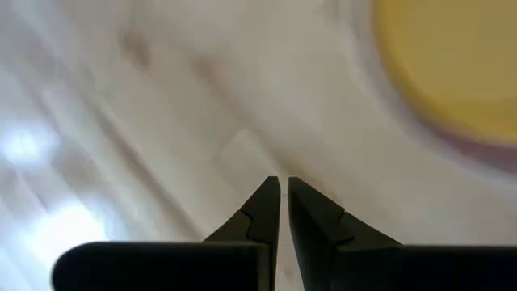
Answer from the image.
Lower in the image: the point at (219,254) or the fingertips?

the point at (219,254)

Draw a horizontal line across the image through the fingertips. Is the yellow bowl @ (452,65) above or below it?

above

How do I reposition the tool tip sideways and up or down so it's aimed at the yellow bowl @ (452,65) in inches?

right 3.6, up 2.0

